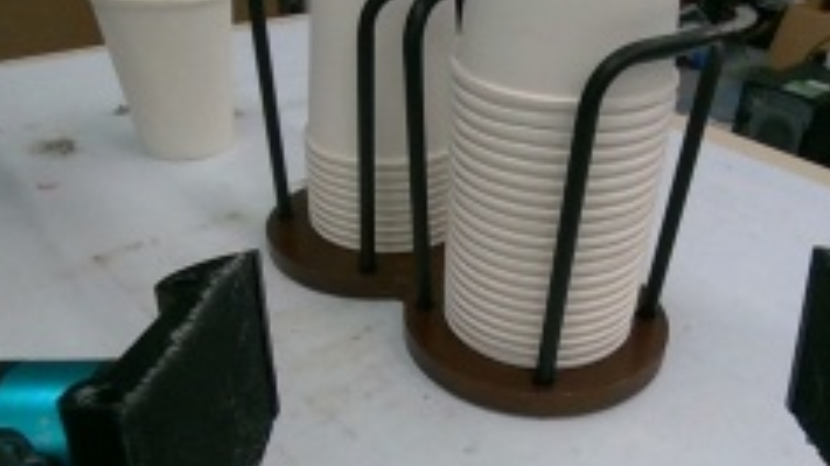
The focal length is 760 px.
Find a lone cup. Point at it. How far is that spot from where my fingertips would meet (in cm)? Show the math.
Where the fingertips would meet: at (532, 383), depth ~ 11.2 cm
Lone cup: at (162, 61), depth ~ 40.7 cm
Ahead = object depth - fingertip depth = 40.7 - 11.2 = 29.5 cm
Right of the fingertips ~ -17.5 cm
Down from the fingertips ~ -15.5 cm
Straight-line distance = sqrt(ahead**2 + right**2 + down**2) = sqrt(29.5**2 + (-17.5)**2 + (-15.5)**2) = 37.6 cm
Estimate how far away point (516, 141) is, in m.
0.234
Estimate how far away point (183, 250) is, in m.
0.362
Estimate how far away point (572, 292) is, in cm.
26.2
